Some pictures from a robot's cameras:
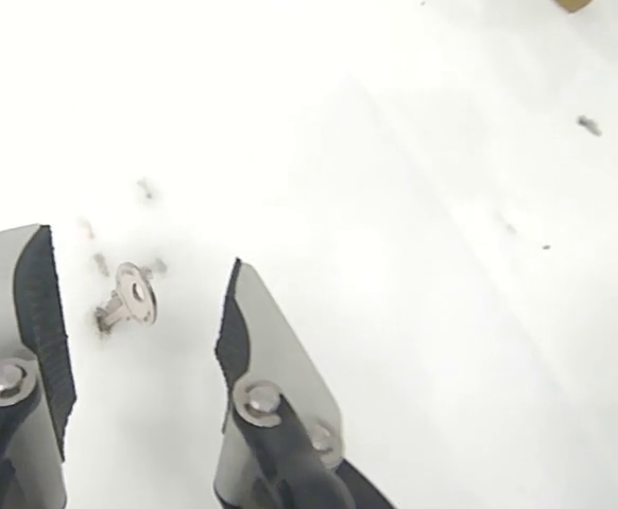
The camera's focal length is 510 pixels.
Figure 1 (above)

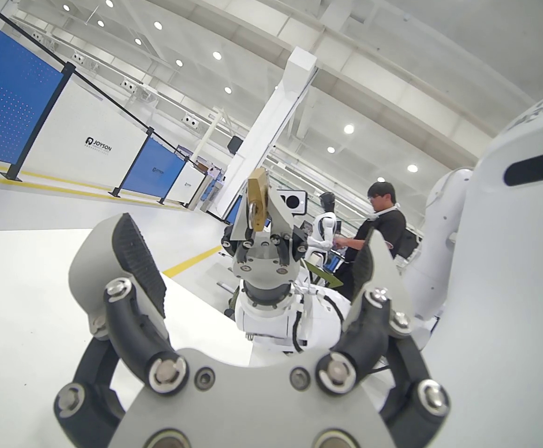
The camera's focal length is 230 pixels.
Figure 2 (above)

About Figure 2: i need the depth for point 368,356 approx. 78 mm
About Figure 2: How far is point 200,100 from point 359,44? approx. 4839 mm
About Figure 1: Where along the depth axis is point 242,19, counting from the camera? approx. 182 mm
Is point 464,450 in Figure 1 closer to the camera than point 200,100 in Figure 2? yes
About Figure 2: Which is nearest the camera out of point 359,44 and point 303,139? point 359,44
